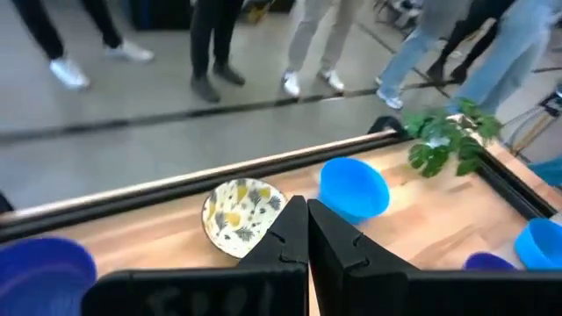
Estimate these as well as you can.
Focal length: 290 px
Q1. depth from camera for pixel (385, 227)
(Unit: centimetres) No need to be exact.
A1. 48 cm.

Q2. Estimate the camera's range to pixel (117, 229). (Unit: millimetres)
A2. 370 mm.

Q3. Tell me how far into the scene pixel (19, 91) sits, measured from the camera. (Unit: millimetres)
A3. 1620 mm.

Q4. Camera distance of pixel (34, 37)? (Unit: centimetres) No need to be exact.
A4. 154 cm.

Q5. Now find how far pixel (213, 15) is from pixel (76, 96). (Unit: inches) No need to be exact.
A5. 38 in.

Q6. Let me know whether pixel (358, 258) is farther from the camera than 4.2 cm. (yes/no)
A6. Yes.

